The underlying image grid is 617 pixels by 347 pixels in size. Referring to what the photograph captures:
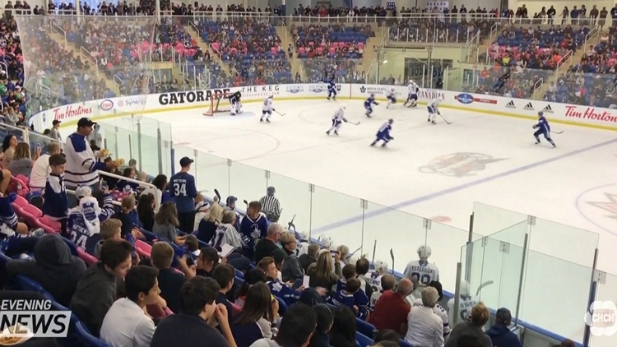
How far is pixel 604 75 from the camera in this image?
19.1 meters

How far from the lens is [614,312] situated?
16.6 ft

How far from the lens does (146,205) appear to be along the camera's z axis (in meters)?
6.10

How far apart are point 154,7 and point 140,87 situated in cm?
1430

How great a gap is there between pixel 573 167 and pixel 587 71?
973cm

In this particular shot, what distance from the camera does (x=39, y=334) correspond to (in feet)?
9.60

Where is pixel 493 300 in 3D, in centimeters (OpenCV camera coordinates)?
(165, 114, 539)

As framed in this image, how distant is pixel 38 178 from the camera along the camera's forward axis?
261 inches

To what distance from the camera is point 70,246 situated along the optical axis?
4336mm

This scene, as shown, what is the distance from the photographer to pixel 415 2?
3150 cm

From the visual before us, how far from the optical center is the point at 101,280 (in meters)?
3.22

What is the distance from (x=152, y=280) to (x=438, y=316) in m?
2.23

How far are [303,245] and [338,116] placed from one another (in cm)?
1018

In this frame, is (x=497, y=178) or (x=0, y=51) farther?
(x=0, y=51)

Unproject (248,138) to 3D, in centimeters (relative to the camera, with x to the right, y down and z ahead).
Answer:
(-160, -94, 1616)

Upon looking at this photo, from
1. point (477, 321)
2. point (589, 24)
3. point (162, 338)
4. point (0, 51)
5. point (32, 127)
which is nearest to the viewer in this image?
point (162, 338)

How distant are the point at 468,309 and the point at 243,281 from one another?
2.17 metres

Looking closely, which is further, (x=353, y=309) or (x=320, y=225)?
(x=320, y=225)

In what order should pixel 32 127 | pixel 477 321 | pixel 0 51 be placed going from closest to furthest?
pixel 477 321 → pixel 32 127 → pixel 0 51

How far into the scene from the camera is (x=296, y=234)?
741cm

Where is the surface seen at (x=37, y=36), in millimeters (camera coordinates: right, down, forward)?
(-6327, -3197, 14047)

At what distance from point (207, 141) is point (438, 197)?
7126 millimetres
